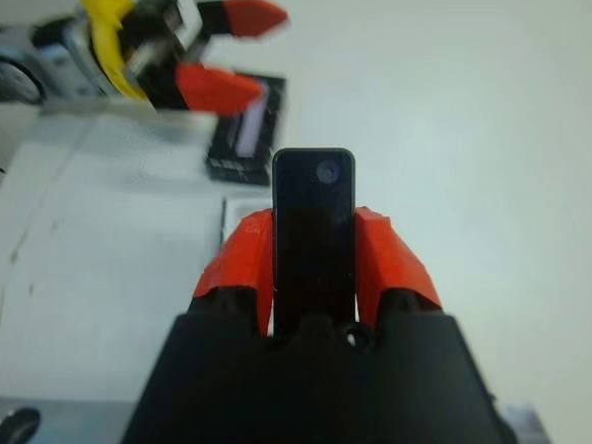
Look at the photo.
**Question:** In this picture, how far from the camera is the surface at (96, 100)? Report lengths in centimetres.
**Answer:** ~32.1 centimetres.

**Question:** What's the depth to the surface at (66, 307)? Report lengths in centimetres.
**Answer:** ~21.6 centimetres.

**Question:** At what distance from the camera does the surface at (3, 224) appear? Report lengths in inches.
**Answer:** ~9.8 inches.

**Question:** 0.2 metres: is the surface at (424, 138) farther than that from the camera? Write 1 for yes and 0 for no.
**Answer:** 1

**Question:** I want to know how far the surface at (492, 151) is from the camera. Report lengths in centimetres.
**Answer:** ~29.6 centimetres.

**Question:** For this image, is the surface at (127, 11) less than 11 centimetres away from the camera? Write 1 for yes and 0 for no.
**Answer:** 0

